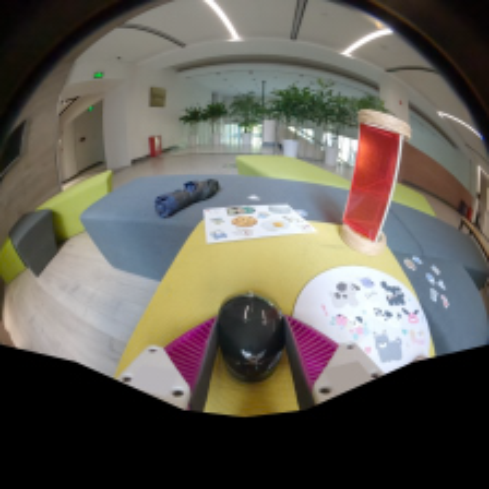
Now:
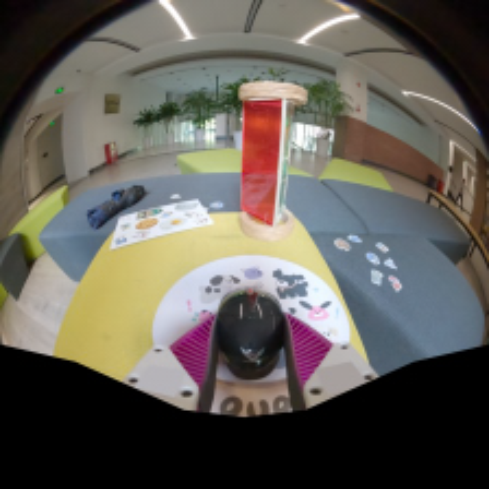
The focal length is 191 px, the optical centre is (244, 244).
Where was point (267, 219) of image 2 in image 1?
[371, 235]
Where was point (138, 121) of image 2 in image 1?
[184, 117]
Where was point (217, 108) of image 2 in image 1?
[265, 113]
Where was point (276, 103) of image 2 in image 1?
[392, 136]
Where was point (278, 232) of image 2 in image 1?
[377, 248]
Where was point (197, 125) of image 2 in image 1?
[244, 129]
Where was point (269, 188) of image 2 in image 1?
[377, 209]
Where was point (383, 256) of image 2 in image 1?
[436, 277]
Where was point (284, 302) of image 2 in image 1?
[392, 308]
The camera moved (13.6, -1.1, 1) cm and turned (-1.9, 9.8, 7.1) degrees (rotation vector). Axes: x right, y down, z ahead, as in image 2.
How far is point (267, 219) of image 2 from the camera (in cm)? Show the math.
In image 1: (371, 235)
Lens distortion: too large to triangulate
Depth ~ 32.0 cm
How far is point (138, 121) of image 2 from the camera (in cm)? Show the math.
In image 1: (184, 117)
Lens distortion: too large to triangulate
Depth ~ 448.6 cm
